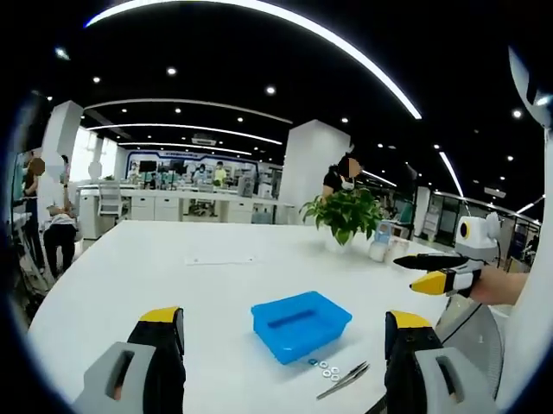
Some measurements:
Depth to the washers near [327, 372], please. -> 0.22 metres
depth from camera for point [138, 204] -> 1.92 metres
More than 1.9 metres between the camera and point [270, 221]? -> yes
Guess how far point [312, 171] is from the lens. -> 3.03 metres
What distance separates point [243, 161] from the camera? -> 5.50 metres
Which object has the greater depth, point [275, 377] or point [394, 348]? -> point [275, 377]
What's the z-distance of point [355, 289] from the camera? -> 0.53 metres
